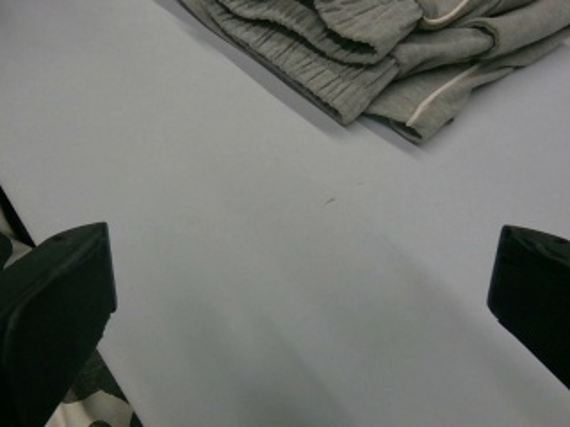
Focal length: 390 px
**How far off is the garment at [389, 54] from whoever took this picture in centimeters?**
20.8 cm.

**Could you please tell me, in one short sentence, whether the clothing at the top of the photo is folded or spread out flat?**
The clothing is folded.

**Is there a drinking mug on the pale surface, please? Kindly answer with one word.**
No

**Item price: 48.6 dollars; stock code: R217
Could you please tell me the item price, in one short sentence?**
The item price is 48.6 dollars.

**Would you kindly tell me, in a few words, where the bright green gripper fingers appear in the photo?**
They're black, at the left and right edges.

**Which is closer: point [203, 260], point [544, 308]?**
Point [544, 308].

